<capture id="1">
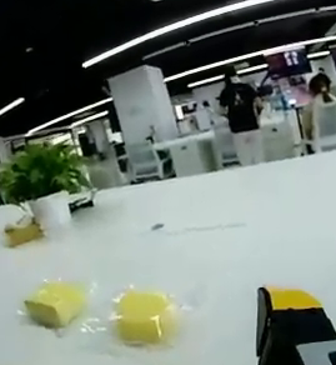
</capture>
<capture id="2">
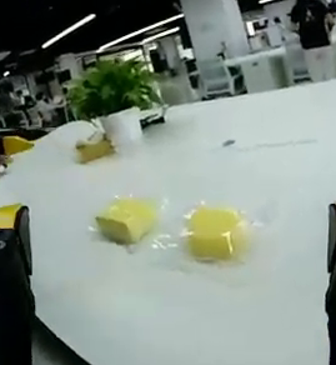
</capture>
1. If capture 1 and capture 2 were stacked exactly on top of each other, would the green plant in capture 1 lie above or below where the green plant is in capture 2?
below
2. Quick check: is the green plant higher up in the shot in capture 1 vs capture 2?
no
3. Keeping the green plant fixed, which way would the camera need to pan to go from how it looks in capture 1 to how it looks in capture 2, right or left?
left
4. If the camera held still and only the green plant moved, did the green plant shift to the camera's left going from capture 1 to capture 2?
no
